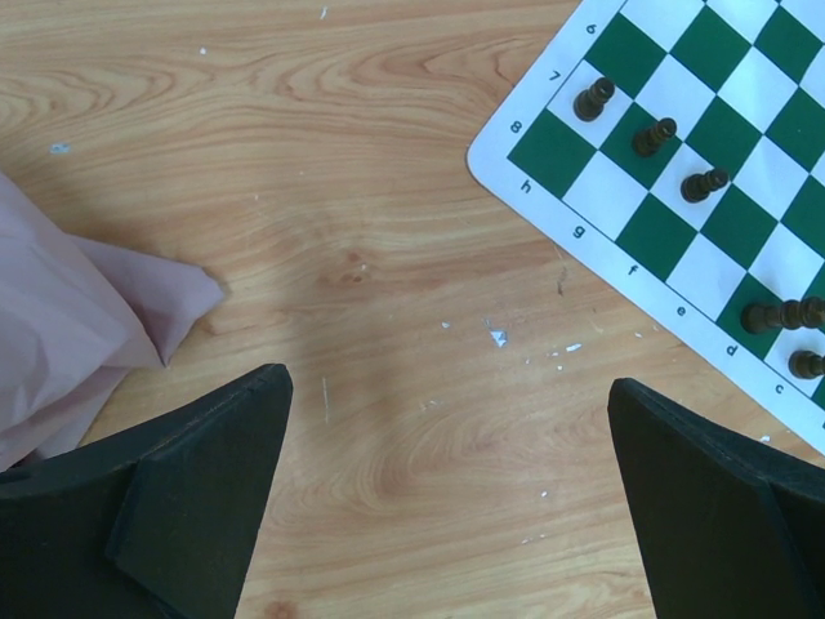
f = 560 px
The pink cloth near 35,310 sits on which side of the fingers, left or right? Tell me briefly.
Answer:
Left, no doubt.
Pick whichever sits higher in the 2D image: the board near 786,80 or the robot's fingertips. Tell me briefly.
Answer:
In the 2D image, the board near 786,80 appears higher than the robot's fingertips.
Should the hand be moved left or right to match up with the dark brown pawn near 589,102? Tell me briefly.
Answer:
Right, that's it.
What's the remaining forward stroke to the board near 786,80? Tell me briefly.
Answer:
Roughly 242 mm ahead of the tips.
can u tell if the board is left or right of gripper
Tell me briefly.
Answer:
The answer is right.
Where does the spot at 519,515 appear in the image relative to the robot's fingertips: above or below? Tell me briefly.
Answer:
In the image, the spot at 519,515 is below the robot's fingertips.
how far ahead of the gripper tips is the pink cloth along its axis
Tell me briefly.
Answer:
Estimated 33 mm.
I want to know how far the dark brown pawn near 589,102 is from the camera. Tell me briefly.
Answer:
Looks like 295 mm.
